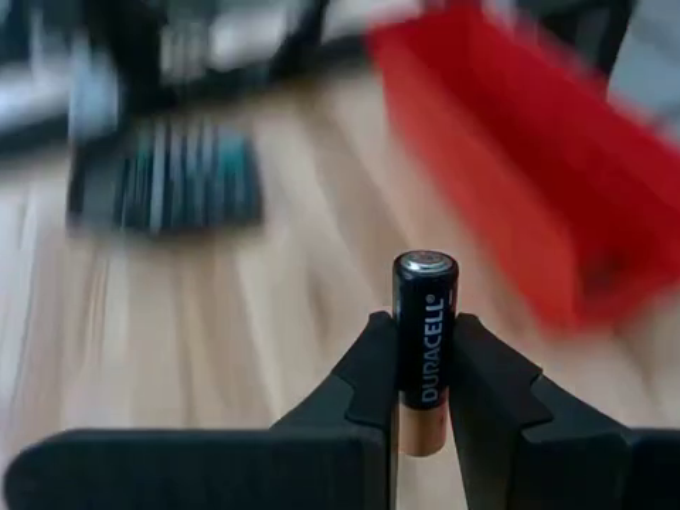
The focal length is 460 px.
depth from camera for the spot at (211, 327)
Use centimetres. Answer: 34.6 centimetres
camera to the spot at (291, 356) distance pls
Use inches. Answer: 12.7 inches
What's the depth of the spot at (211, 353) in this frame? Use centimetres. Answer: 33.4 centimetres
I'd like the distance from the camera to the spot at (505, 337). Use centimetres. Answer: 30.3 centimetres
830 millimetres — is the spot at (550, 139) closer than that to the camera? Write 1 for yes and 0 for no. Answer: 1
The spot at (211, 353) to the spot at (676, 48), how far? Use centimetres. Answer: 192.7 centimetres
